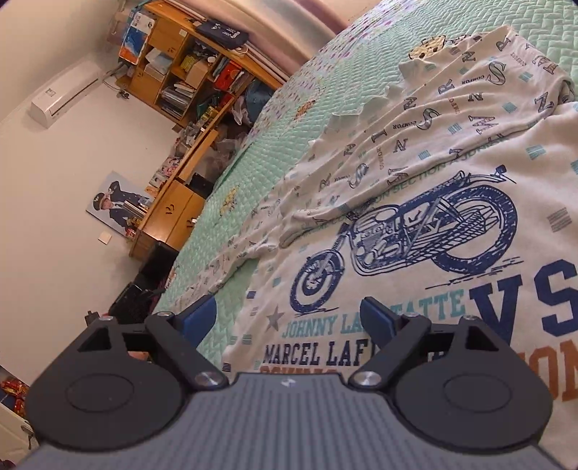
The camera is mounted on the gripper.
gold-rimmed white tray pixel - No gold-rimmed white tray visible
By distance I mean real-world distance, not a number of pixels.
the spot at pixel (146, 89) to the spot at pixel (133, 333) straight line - 283.5 cm
